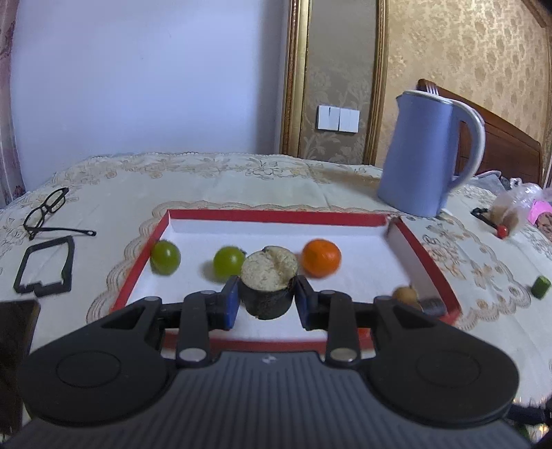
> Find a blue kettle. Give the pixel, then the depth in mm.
<424, 152>, 389 millimeters
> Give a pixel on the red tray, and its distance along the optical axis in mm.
<276, 216>, 334 millimeters
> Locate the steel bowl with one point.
The camera can't see the steel bowl from here.
